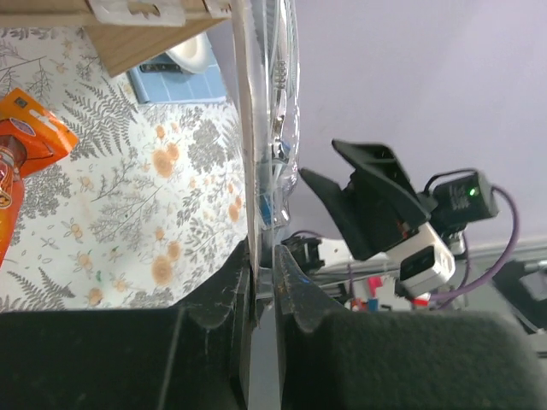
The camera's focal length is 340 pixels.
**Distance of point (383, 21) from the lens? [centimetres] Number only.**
72.1

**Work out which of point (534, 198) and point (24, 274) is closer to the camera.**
point (24, 274)

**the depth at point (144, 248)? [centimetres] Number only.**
46.4

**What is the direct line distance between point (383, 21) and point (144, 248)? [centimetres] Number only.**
67.7

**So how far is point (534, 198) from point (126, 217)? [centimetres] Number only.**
94.1

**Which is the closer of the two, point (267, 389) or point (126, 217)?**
point (126, 217)

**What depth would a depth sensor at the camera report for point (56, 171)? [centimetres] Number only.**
36.9

